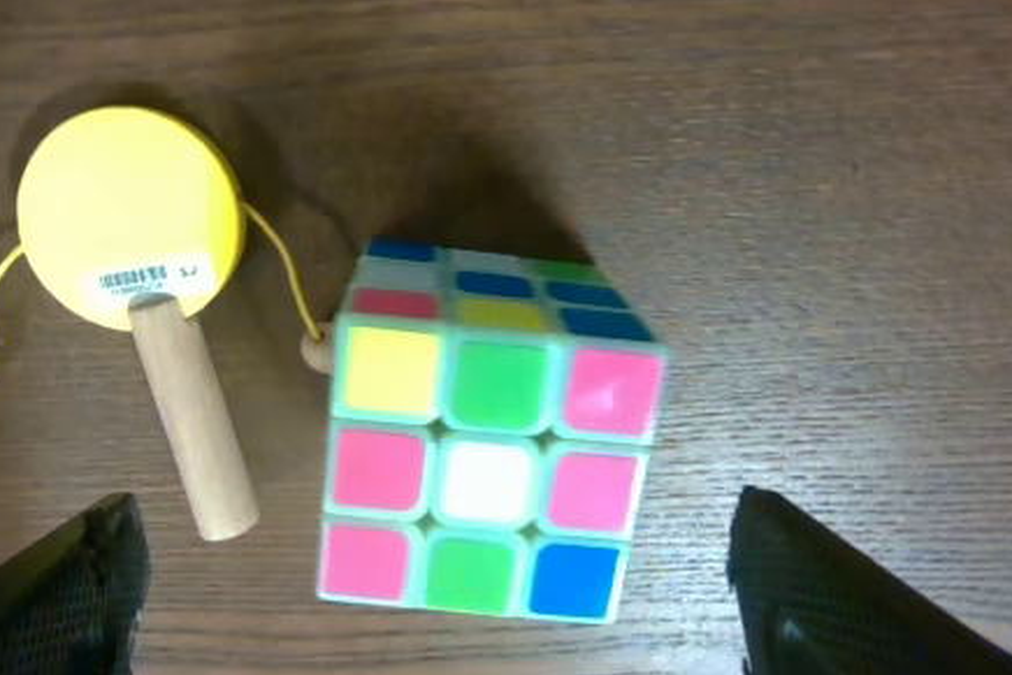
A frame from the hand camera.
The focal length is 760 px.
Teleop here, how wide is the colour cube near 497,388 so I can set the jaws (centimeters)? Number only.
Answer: 5.4
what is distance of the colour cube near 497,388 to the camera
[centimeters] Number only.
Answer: 12.8
